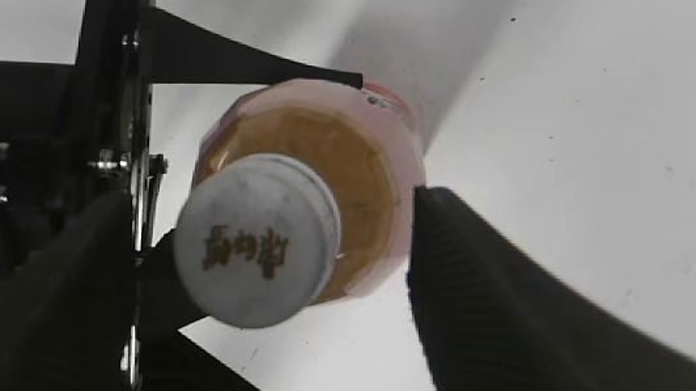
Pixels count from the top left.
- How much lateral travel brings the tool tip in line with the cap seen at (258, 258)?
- 0.3 centimeters to the left
